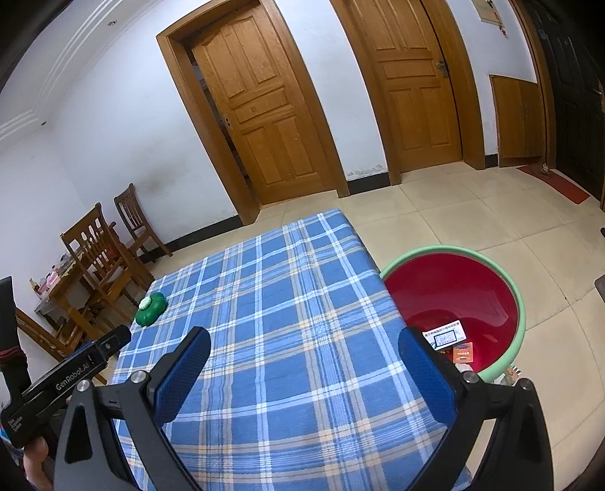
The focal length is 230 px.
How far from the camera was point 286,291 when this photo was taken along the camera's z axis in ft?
1.196

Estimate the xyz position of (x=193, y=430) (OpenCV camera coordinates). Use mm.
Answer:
(-140, 215, 214)

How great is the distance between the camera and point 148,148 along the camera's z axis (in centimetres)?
158.6

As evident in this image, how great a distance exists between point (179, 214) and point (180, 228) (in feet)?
0.556

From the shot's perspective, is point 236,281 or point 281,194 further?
point 281,194

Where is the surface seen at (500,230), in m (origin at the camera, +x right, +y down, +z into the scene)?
(1.117, -0.183, 0.957)

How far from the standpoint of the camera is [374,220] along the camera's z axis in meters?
1.446

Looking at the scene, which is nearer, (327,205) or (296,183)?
(327,205)

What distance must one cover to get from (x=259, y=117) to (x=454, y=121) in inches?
70.35

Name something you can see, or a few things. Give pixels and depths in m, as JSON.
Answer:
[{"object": "white card", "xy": [446, 335], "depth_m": 0.396}, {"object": "cloth", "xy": [284, 302], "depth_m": 0.346}, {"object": "orange packet", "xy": [463, 353], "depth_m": 0.363}]

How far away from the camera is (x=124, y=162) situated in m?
1.641

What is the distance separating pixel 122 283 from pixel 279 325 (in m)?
1.588

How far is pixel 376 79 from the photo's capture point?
129.7cm

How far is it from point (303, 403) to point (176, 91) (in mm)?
2129

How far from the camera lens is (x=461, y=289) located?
1.177 feet

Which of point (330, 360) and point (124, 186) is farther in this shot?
point (124, 186)

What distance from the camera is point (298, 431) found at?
190mm

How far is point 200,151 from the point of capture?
164.1 cm
